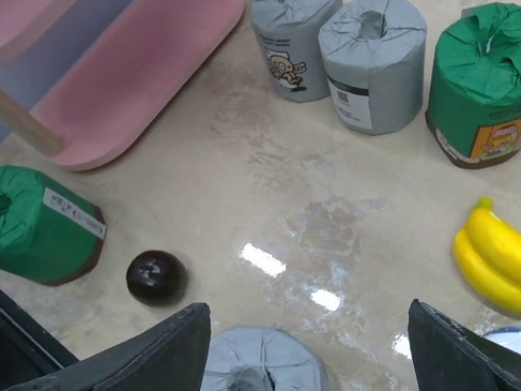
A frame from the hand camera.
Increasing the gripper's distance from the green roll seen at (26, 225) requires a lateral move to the right.
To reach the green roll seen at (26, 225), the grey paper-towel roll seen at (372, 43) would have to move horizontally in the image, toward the left.
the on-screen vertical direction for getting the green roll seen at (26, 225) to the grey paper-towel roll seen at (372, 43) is up
